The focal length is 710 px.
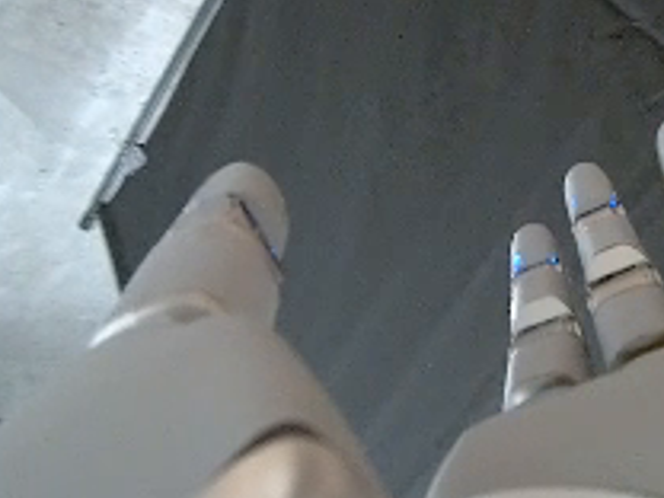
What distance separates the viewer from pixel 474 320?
701 millimetres

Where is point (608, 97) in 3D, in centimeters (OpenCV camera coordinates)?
(25.6, -13.0, 61.8)

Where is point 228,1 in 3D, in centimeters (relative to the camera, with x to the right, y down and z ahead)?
(-15.1, -35.9, 116.9)

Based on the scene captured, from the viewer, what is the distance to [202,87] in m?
1.18

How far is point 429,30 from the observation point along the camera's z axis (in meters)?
0.82

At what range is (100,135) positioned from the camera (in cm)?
138.6

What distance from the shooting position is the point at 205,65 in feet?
3.90

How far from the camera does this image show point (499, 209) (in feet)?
2.29

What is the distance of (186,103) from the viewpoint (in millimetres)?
1209

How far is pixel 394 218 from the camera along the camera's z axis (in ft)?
2.66

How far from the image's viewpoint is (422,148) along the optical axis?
0.79 meters

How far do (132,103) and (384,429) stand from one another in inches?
32.12

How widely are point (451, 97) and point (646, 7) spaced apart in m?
0.24

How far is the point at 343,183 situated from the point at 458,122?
0.18 metres

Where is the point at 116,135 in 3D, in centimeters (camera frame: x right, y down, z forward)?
(-35.7, -19.2, 139.6)

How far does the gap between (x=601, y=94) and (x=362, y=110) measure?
1.095ft

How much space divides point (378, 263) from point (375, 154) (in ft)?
0.40
